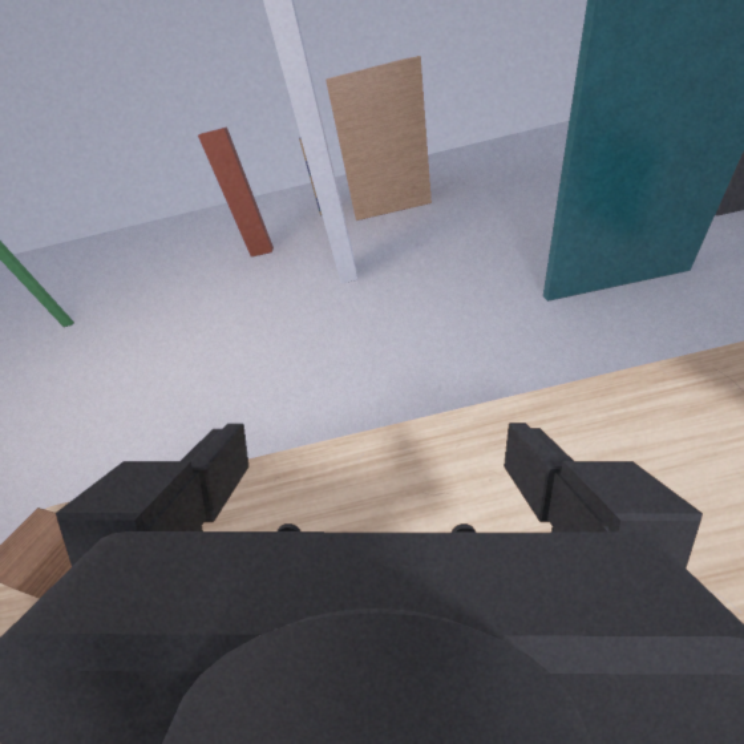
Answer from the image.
[request] Needed: the hand-frame displacement taking the fingertips to the cube. [mm]
[reply] left 171 mm; down 76 mm; forward 26 mm
[request] remaining gripper advance to point (674, 387)? [mm]
[reply] 92 mm
[request] Along the approach vector, what's the offset from the TCP to point (587, 441)? [mm]
[reply] 68 mm
[request] Gripper needs to go left or right to reach point (587, 441)?
[reply] right
[request] how far forward along the tool axis is point (339, 489) relative to the finger tips
[mm]
[reply] 65 mm
[request] What lateral correction lines the TCP up with point (674, 387)? [mm]
[reply] right 185 mm
[request] Should the end effector go left or right so it's aligned with point (339, 489)?
[reply] left
